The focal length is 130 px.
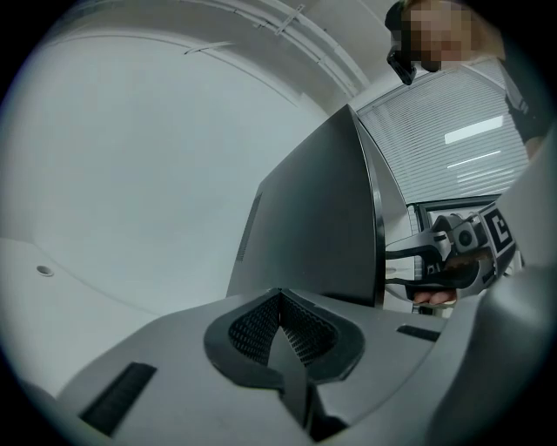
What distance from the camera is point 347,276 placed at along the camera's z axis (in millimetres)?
88

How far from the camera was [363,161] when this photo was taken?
0.112 metres

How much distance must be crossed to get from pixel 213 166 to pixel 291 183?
32.7cm

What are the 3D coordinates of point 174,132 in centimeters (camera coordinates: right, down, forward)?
(-36.8, -32.3, 33.8)

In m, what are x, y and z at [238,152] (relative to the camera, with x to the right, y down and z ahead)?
(-0.158, -0.282, 0.468)

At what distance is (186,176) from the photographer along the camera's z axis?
349 millimetres

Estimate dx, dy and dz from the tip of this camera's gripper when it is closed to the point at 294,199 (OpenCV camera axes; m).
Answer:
(0.017, -0.090, 0.088)

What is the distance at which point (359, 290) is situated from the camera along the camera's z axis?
0.080 metres

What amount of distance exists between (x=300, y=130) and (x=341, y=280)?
37.63 inches

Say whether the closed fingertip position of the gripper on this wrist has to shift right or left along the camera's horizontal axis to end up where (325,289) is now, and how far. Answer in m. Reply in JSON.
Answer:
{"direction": "right", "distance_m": 0.037}

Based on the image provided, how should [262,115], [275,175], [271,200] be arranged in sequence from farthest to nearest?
[262,115] > [275,175] > [271,200]

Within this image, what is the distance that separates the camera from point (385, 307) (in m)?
0.288

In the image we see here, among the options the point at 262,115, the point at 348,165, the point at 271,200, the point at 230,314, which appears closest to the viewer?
the point at 230,314

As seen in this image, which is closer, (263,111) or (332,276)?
(332,276)

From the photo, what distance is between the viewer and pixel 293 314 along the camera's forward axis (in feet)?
0.279

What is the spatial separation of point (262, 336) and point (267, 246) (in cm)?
14.7

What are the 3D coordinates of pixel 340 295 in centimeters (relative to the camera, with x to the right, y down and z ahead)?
(5.3, 6.1, 9.7)

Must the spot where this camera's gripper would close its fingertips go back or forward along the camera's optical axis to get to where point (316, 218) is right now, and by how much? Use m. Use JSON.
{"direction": "forward", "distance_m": 0.037}

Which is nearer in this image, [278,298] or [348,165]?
[278,298]

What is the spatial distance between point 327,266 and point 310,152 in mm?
193

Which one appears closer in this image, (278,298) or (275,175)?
(278,298)

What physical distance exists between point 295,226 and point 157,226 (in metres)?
0.368

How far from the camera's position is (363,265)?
0.081m

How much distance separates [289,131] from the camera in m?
0.689

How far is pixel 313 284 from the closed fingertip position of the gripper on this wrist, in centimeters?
3.2

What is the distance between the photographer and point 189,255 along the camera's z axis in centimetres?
31.7

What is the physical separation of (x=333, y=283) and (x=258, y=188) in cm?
37.3
